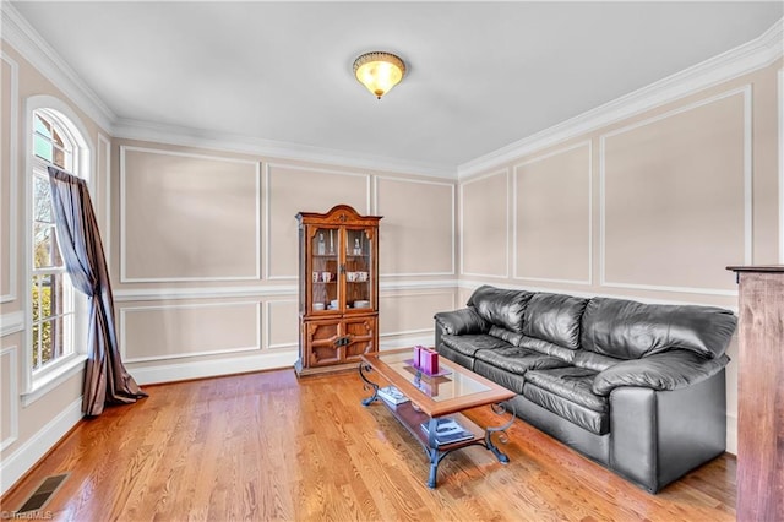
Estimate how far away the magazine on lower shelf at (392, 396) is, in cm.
278.3
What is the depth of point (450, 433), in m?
2.266
